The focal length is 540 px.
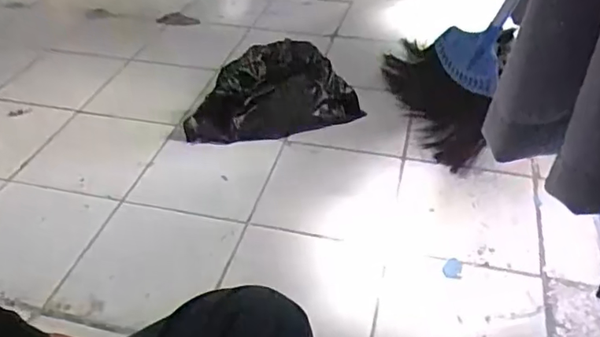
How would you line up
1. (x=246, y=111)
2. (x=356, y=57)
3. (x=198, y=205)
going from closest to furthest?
(x=198, y=205) < (x=246, y=111) < (x=356, y=57)

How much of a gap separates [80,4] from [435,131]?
0.92 meters

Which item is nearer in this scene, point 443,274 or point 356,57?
point 443,274

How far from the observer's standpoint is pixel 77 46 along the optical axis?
3.861 ft

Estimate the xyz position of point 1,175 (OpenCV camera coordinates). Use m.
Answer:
(-0.467, 0.012, 0.837)

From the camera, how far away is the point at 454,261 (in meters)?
0.72

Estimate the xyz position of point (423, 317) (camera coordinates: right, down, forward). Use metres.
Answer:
(0.150, 0.181, 0.651)

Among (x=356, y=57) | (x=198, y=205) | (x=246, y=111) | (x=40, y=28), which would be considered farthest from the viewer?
(x=40, y=28)

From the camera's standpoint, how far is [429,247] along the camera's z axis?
734 millimetres

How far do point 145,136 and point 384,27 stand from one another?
96.0 cm

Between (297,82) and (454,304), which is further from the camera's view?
(297,82)

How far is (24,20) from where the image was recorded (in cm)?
126.1

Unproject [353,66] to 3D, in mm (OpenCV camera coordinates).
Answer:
(113, -216, 1135)

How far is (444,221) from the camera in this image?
77.9 centimetres

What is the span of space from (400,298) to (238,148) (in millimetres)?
377

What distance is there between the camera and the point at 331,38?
1.20m

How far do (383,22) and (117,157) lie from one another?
1.00 metres

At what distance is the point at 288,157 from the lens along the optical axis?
34.81 inches

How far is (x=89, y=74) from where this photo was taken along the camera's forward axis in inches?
45.31

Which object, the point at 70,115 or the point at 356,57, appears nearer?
the point at 70,115

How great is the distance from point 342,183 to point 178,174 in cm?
26.3

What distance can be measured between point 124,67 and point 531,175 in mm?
796

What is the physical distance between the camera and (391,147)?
0.92 meters
